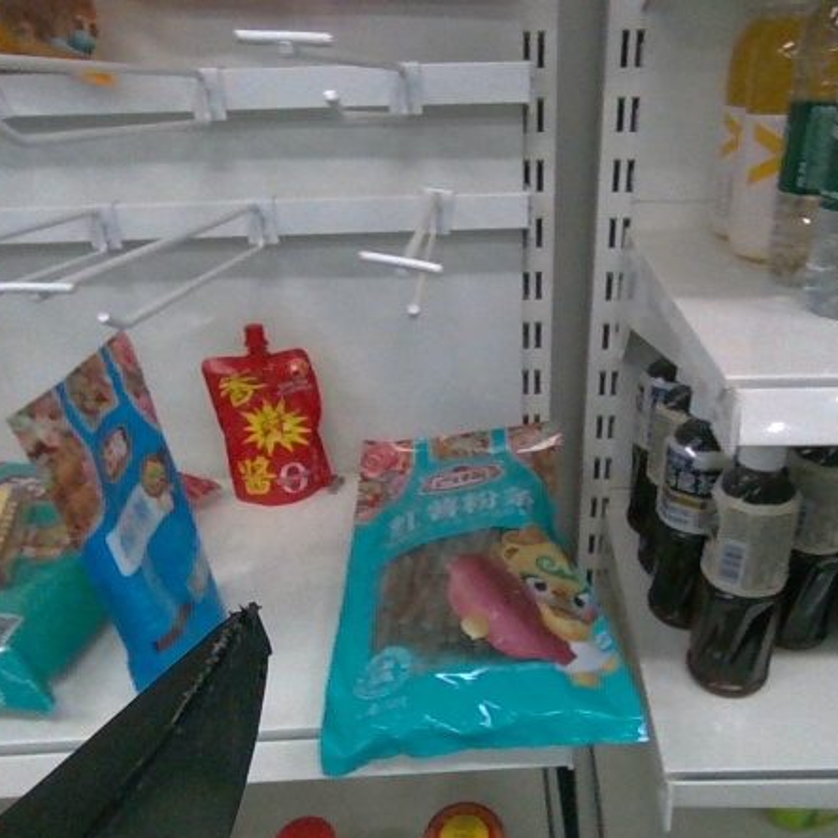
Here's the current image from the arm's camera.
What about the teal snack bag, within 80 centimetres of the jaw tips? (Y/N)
Y
